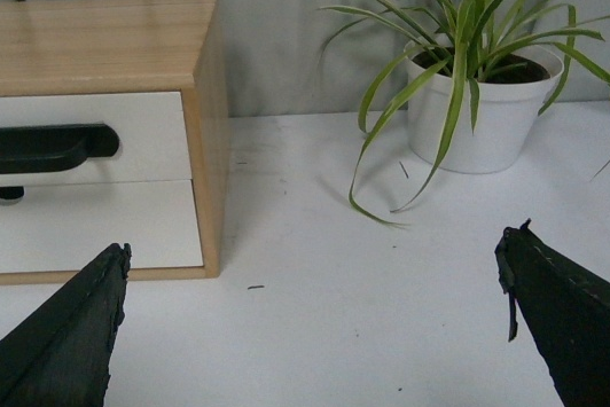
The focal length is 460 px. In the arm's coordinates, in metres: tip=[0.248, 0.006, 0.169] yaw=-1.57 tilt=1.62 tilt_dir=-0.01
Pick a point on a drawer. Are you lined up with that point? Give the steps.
Drawer: at (148, 123)
Going straight down, the gripper lands: below the picture
Error right in the picture: about -0.092 m
Error up in the picture: about 0.235 m
Picture right, in the arm's axes = (cos(yaw), sin(yaw)) = (cos(-1.57), sin(-1.57)) = (0.001, -1.000)
Picture up, in the arm's axes = (-sin(yaw), cos(yaw)) = (1.000, 0.001)
Move = error right * picture right + error up * picture up = -0.092 * (0.001, -1.000) + 0.235 * (1.000, 0.001) = (0.235, 0.092) m
New position = tip + move = (0.248, 0.006) + (0.235, 0.092) = (0.483, 0.098) m
Length of the move = sqrt(0.235^2 + 0.092^2) = 0.252 m
Lined up (within 0.02 m)? 0.252 >= 0.02, so no
